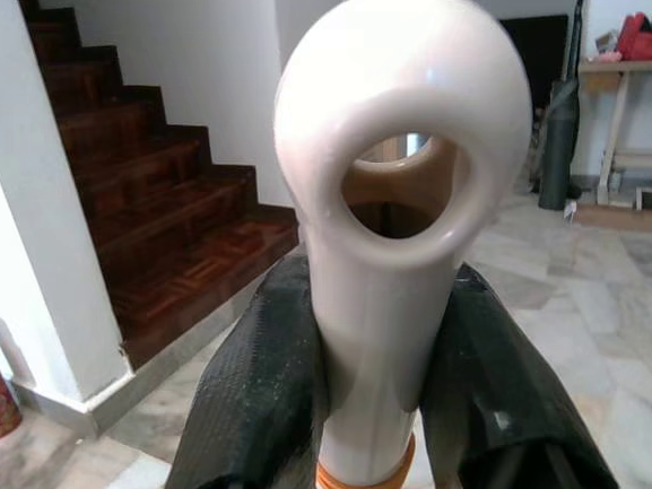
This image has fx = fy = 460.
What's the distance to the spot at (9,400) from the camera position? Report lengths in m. Looks like 1.151 m.
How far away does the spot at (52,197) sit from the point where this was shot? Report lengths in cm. 97.6 cm.
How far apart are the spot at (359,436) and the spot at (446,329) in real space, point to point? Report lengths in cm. 2.9 cm or so.
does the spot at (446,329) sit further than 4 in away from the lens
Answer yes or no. no
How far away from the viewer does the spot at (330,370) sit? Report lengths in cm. Somewhere near 7.4 cm.
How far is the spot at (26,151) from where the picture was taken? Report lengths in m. 0.923 m from the camera.
